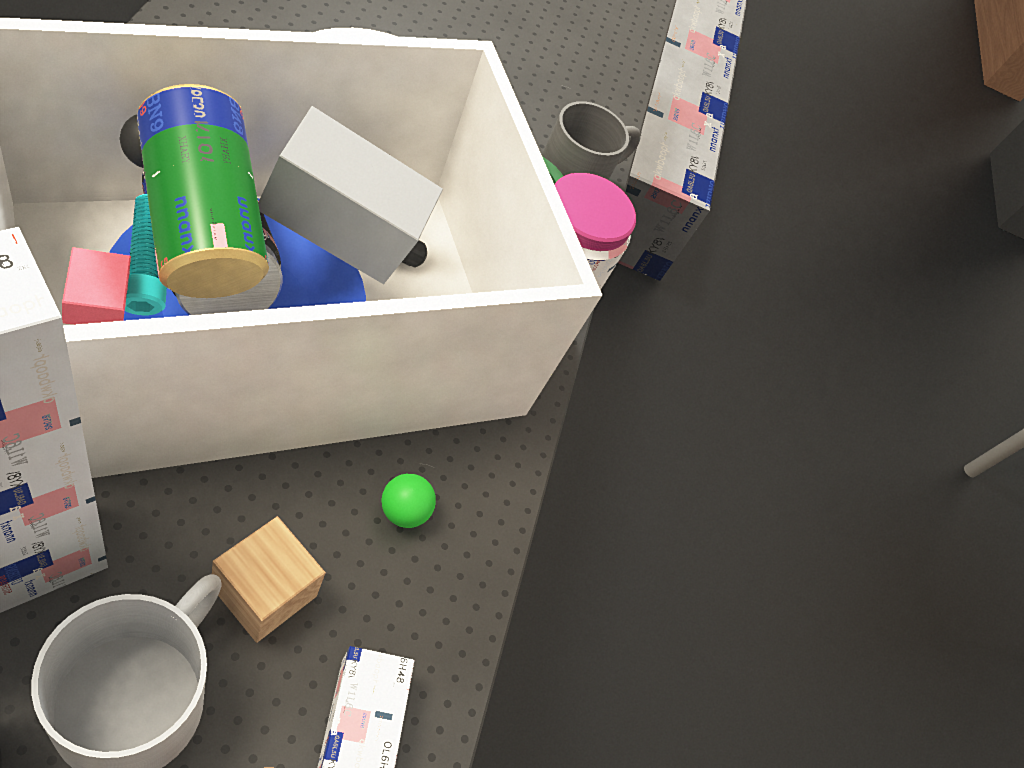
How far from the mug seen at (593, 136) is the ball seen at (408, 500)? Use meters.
About 0.462 metres.
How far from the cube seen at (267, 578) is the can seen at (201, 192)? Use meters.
About 0.243 metres.
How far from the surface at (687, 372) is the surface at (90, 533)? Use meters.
About 1.298 metres.
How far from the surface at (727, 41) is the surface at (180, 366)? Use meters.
About 1.717 metres.
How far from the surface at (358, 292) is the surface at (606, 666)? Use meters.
About 0.818 metres.
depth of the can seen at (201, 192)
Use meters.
About 0.535 metres.
